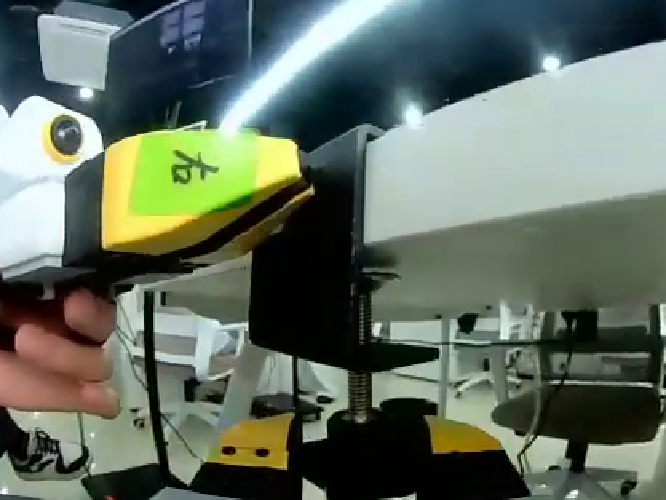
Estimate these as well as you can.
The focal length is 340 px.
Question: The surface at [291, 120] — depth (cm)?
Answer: Depth: 390.7cm.

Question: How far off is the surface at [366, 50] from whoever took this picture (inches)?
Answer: I'd say 107.3in.

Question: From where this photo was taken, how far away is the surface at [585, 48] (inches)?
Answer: Estimated at 77.5in.

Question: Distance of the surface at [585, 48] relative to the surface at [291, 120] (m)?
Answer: About 3.339m.

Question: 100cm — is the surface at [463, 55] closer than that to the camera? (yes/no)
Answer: No

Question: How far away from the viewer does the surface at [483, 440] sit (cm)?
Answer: It's about 7.6cm away.

